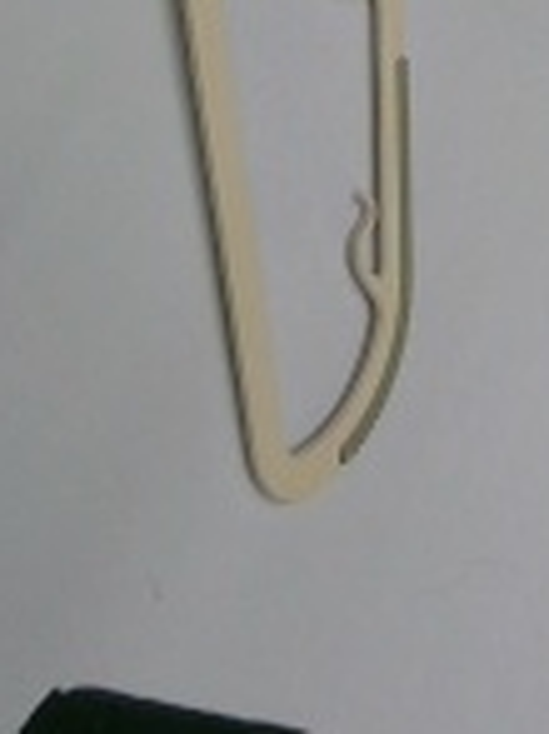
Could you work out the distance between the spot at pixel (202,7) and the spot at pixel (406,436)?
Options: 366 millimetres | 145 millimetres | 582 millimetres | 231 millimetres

145 millimetres

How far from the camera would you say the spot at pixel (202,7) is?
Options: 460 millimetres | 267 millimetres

267 millimetres

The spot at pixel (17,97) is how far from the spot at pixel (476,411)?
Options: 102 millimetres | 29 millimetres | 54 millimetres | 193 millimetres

193 millimetres

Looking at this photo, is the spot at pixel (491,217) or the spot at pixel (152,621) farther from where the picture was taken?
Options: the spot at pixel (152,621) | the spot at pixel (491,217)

the spot at pixel (491,217)

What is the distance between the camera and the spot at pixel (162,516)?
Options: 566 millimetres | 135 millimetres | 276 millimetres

276 millimetres

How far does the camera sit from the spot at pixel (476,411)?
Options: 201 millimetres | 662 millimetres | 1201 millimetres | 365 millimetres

365 millimetres

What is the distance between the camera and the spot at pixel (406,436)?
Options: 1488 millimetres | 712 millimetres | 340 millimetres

340 millimetres

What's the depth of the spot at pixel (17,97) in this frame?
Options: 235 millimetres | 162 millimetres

235 millimetres

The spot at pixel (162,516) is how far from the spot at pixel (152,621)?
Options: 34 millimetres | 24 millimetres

24 millimetres

